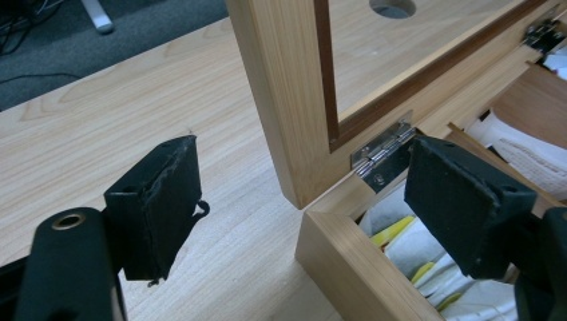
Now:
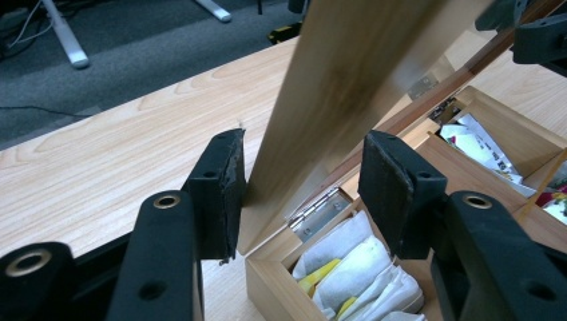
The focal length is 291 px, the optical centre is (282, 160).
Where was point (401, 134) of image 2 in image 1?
[490, 65]
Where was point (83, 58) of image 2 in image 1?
[107, 22]
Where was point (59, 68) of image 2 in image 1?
[85, 34]
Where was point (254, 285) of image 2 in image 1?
[310, 245]
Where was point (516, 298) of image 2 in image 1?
on the gripper
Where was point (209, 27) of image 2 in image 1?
out of view
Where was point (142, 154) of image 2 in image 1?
[171, 103]
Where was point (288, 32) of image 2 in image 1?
out of view
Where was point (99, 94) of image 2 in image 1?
[125, 59]
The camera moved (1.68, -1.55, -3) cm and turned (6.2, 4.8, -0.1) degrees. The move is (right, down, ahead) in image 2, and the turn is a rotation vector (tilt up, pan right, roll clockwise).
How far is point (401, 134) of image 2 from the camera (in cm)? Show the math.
Match in image 1: (490, 65)
Lens distortion: small
With the camera's turn undone = (490, 65) rotated by (-6.2, -4.8, 0.1) degrees = (450, 103)
Parallax in x = 450 - 401 = 49 px
Pixels from centre = 450 - 282 = 168 px
Depth = (focal length × move right - pixels from centre × move ahead) / parallax = (291 × 1.68 - 168 × (-3)) / 49 = (488.88 - (-504)) / 49 = 992.88 / 49 = 20.3 cm
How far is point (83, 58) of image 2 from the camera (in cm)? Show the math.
Match in image 1: (107, 22)
Lens distortion: small
With the camera's turn undone = (107, 22) rotated by (-6.2, -4.8, 0.1) degrees = (81, 52)
Parallax in y = 52 - 58 = -6 px, too small to triangulate
Depth by eye ≈ 129.3 cm
